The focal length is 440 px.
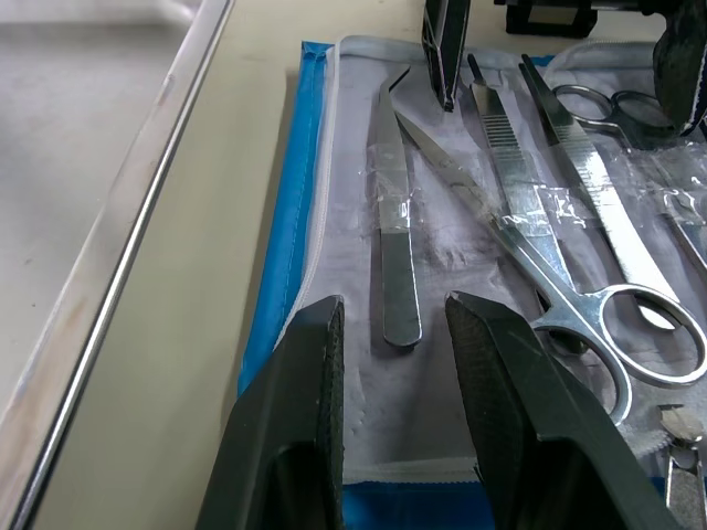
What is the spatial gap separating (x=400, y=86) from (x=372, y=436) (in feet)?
0.407

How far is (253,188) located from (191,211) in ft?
0.068

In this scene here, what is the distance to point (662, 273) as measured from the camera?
0.112m

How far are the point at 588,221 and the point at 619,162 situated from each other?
0.105 ft

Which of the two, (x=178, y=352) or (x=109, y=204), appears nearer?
(x=178, y=352)

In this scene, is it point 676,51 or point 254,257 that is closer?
point 254,257

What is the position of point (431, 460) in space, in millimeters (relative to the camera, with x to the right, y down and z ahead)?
(15, 39, 85)

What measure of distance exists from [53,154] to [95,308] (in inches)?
3.34

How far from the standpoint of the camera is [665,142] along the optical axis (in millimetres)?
141

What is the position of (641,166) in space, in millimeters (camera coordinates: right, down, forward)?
(90, -30, 135)

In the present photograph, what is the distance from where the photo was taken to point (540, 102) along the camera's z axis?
15.2 centimetres

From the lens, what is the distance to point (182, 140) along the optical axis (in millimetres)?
158

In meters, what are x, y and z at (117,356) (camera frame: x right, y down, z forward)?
(-0.059, 0.023, 0.107)

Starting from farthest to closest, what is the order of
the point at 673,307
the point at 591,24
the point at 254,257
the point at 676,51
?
the point at 591,24
the point at 676,51
the point at 254,257
the point at 673,307

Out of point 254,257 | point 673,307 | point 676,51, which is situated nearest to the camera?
point 673,307

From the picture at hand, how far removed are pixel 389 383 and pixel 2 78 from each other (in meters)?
0.224

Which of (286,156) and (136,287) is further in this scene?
(286,156)

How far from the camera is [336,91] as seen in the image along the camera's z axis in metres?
0.160

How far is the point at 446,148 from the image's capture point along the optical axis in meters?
0.140

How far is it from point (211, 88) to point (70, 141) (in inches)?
2.27

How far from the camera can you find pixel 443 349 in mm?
100

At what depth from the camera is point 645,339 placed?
101 millimetres

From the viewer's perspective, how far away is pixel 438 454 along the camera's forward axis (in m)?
0.086
